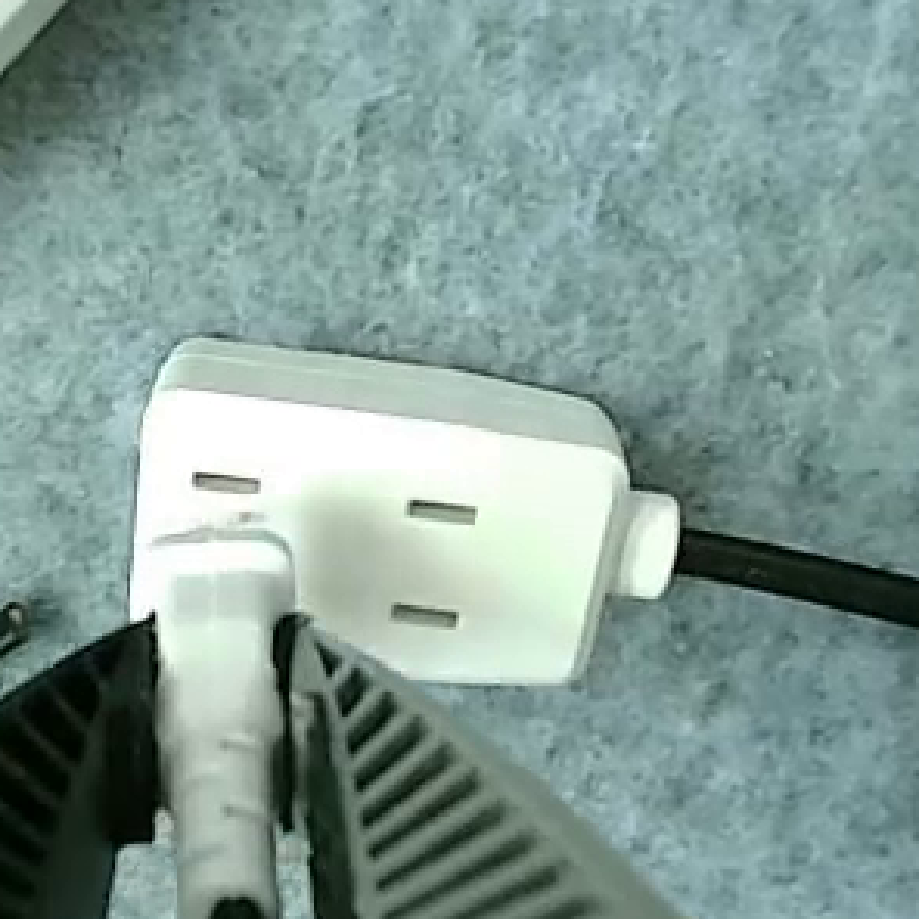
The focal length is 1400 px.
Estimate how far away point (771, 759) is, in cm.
17.0
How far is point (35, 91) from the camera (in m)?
0.143
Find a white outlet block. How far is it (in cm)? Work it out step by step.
Location: (461, 516)
Edges: (141, 483), (673, 559)
Span in the image = √((673 − 141)² + (559 − 483)²) = 537 px
Actual span ≈ 5.8 cm
Depth = focal length × actual span ÷ span in the image = 1400 × 5.8 ÷ 537 = 15.1 cm
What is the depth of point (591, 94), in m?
0.141
